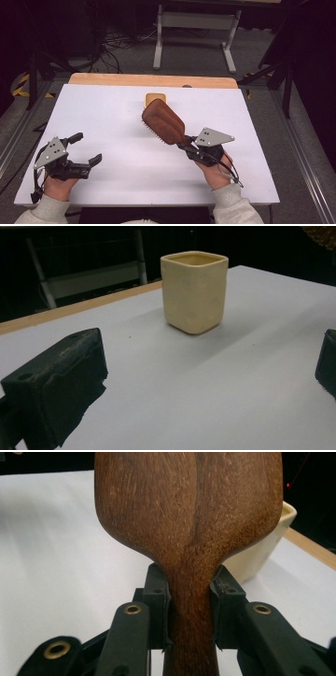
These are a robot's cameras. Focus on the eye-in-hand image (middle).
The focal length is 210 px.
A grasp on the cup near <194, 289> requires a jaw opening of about ten centimetres.
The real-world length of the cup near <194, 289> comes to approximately fourteen centimetres.
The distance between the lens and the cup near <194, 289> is twenty-nine centimetres.
